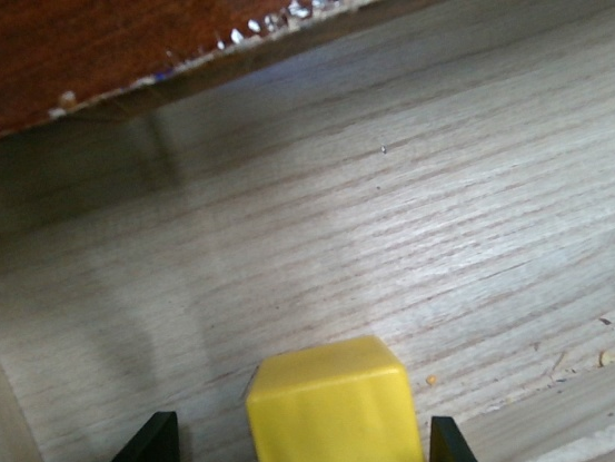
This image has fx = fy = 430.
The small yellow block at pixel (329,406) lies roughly 4 cm from the fingertips.
